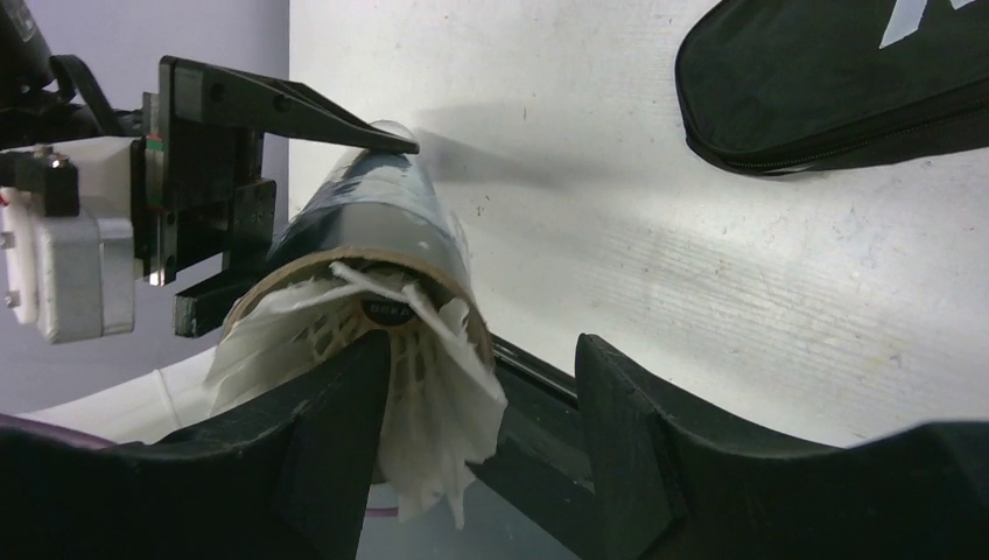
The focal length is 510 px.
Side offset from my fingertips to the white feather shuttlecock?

Roughly 1.0 cm to the left for the white feather shuttlecock.

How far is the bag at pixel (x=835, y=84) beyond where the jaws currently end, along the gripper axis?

Approx. 15.8 cm.

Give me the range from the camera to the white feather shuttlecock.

The camera is 14.0 cm from the white feather shuttlecock.

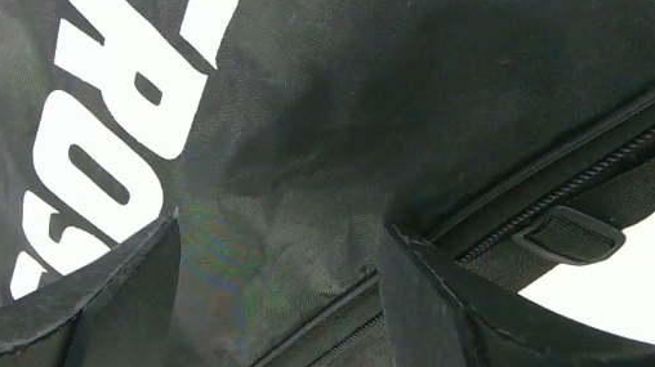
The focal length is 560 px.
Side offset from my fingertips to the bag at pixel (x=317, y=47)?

Roughly 1.0 cm to the right for the bag.

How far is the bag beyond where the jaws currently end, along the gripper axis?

Approx. 2.6 cm.

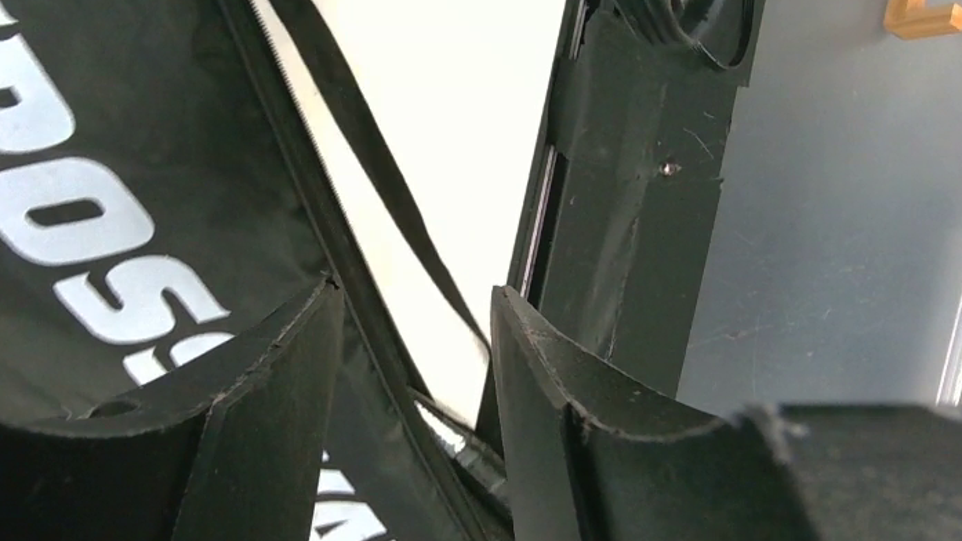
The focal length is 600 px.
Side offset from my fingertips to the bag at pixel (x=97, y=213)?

Roughly 12.8 cm to the left for the bag.

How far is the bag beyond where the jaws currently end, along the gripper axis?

Approx. 6.9 cm.

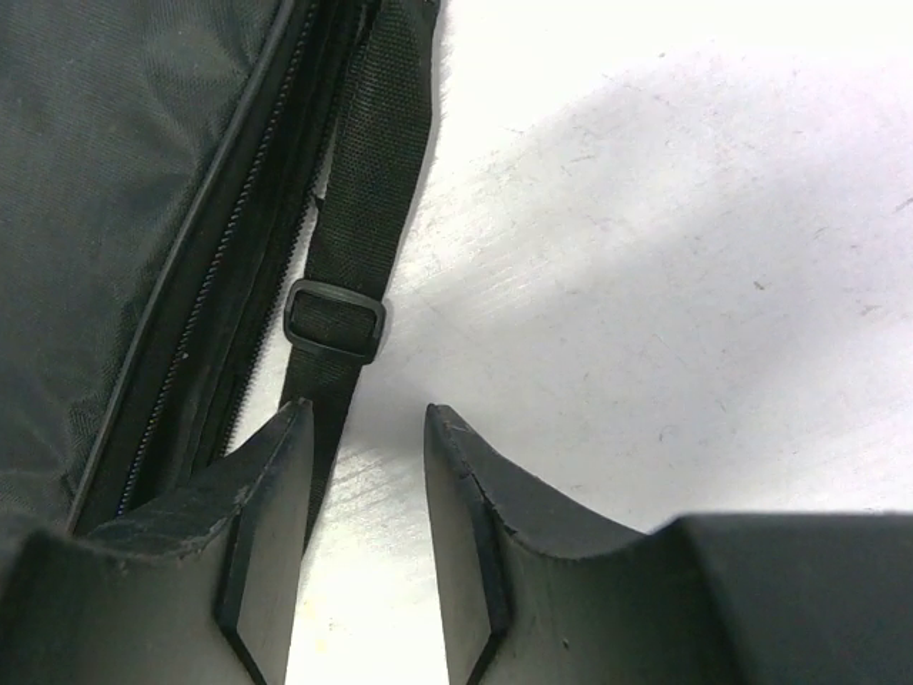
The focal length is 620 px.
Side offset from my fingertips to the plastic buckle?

Roughly 0.7 cm to the left for the plastic buckle.

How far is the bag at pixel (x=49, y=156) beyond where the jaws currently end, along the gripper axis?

Approx. 2.3 cm.

